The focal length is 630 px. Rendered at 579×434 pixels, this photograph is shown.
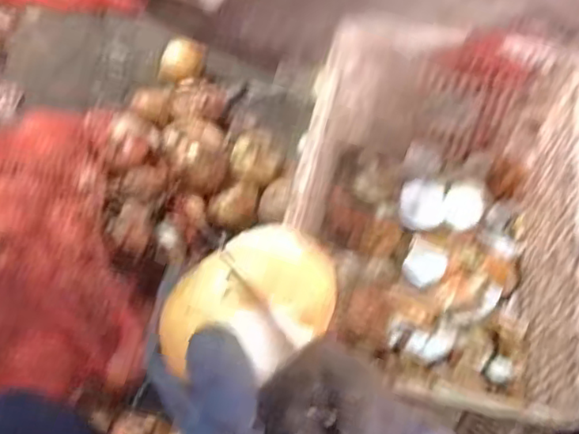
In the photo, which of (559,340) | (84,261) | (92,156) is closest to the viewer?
(559,340)

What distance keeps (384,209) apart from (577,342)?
41.0cm

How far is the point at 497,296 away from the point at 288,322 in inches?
25.65

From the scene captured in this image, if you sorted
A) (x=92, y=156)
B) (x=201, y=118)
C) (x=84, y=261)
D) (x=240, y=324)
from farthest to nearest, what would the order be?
(x=201, y=118) → (x=92, y=156) → (x=84, y=261) → (x=240, y=324)

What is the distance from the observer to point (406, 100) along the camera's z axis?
0.976 metres

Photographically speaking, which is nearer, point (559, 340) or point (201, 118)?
point (559, 340)

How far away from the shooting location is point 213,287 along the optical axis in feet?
0.981

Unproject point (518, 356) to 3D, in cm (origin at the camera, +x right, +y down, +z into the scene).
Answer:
(31.0, 18.9, 84.6)

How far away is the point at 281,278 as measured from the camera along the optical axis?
299 millimetres

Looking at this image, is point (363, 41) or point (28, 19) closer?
point (363, 41)

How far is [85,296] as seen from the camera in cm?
80.7

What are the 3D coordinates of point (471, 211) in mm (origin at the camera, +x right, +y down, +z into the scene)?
(290, -9, 997)

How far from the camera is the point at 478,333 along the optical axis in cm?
86.5

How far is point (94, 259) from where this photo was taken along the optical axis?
83.2 centimetres

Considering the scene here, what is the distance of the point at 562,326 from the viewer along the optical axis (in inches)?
28.39

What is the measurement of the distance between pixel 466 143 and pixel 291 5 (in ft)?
1.689

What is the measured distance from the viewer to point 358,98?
1002 millimetres

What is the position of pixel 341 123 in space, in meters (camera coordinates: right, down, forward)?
(0.086, -0.154, 1.036)

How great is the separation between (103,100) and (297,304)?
90.6 cm

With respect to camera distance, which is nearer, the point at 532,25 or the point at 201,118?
the point at 201,118

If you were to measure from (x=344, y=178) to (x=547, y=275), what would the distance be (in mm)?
369

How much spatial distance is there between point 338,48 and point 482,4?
55.2 centimetres

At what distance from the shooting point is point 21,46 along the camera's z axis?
126.7 cm
